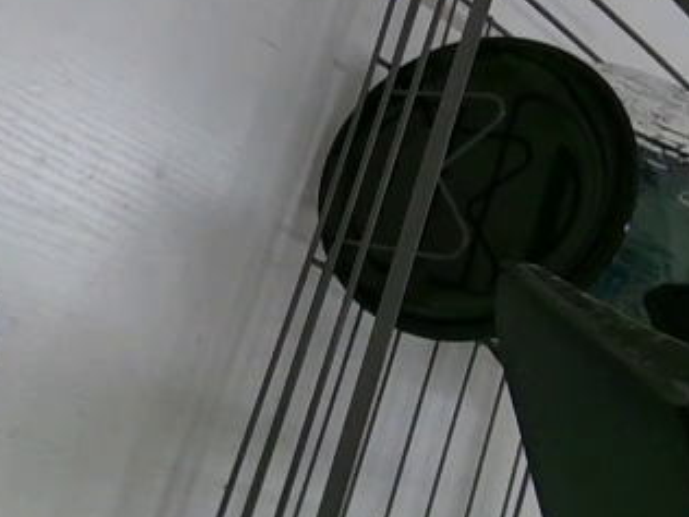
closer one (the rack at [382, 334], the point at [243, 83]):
rack at [382, 334]
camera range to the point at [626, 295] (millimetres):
406
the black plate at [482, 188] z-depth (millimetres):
393
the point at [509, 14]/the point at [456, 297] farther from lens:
point at [509, 14]
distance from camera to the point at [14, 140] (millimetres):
336
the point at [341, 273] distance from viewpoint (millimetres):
418
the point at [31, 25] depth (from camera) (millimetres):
336
